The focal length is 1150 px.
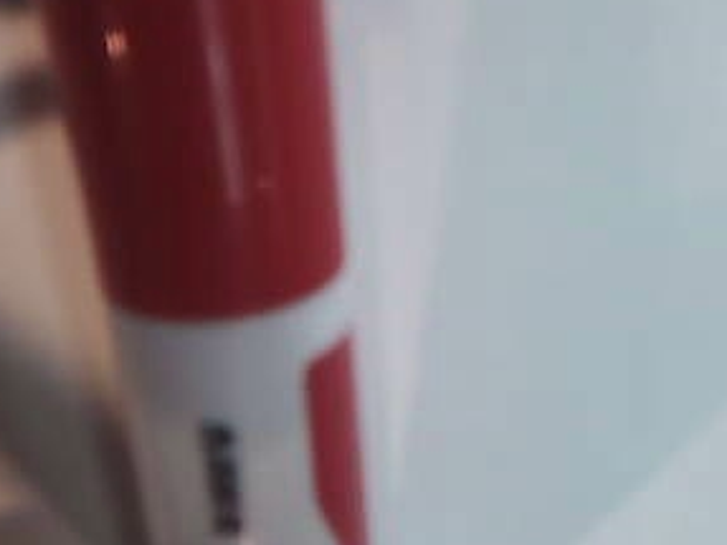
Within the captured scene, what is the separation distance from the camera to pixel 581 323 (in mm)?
91

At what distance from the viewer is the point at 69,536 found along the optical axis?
102mm

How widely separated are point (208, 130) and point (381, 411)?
0.034m

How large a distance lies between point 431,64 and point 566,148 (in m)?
0.012

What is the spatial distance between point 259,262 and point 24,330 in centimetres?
3.0

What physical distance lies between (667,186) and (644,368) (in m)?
0.016

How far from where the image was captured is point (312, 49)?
73mm

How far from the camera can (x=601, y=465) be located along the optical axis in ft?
0.318

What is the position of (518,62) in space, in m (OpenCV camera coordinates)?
(0.011, -0.015, 0.083)

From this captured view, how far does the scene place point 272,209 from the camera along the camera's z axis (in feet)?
0.239

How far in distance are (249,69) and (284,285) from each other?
1.4cm

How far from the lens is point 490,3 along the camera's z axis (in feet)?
0.266

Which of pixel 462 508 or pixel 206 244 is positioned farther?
pixel 462 508

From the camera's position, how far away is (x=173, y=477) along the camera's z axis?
0.262ft

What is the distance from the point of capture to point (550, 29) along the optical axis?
82mm

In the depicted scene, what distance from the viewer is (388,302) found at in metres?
0.091

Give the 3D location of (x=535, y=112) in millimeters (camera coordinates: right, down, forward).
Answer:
(13, -12, 84)

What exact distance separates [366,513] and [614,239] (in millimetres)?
28

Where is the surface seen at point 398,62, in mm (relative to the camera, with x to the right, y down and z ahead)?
(3, -15, 83)

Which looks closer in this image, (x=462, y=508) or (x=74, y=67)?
(x=74, y=67)
